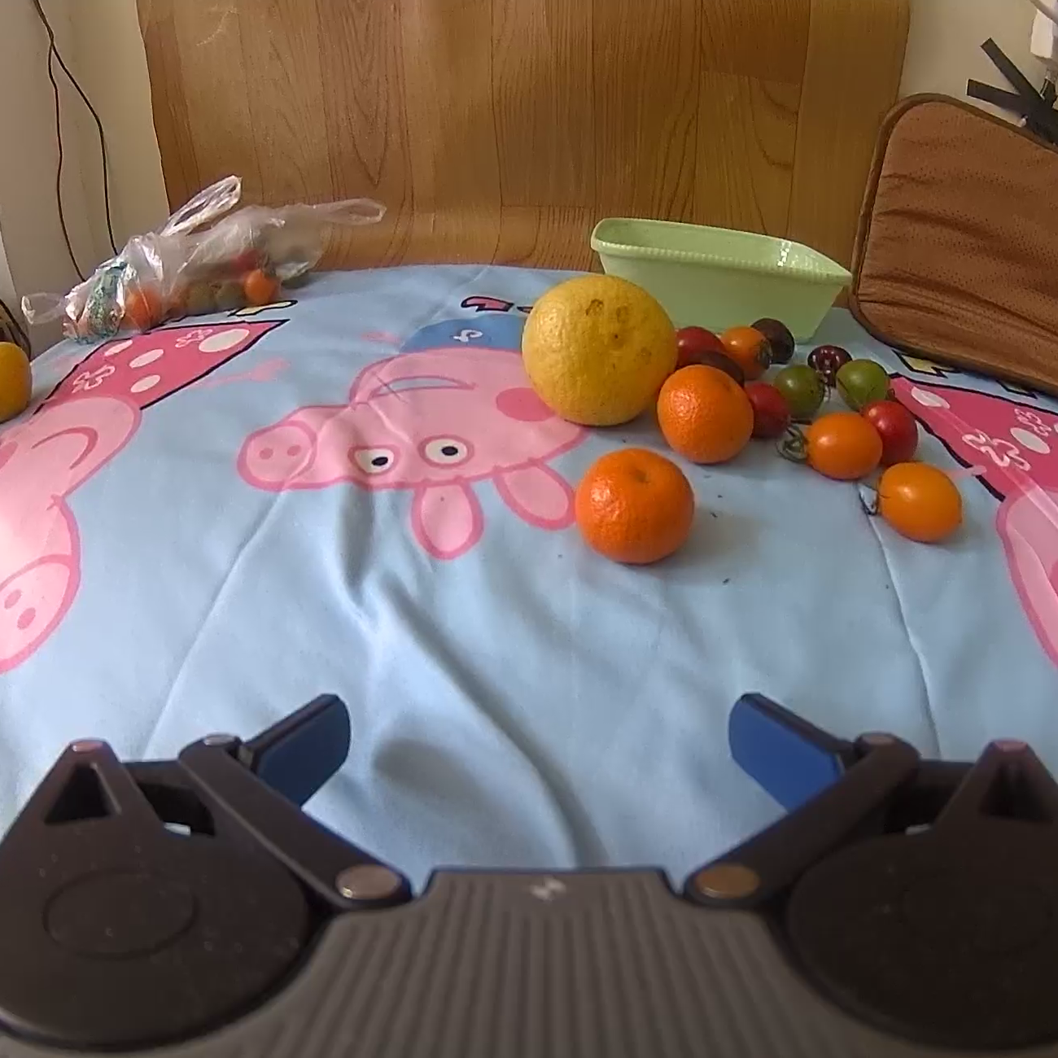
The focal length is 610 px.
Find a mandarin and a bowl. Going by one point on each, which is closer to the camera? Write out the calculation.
Mandarin: at (635, 507), depth ≈ 18.2 cm
Bowl: at (720, 277), depth ≈ 32.4 cm
Depths: 18.2 < 32.4
Closer to the camera: mandarin
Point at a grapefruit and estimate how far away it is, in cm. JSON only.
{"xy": [600, 351], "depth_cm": 22.8}
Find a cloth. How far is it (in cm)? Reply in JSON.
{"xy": [452, 652], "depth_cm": 17.2}
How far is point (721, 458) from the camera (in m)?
0.23
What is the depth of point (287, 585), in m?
0.19
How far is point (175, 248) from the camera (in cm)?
39.7
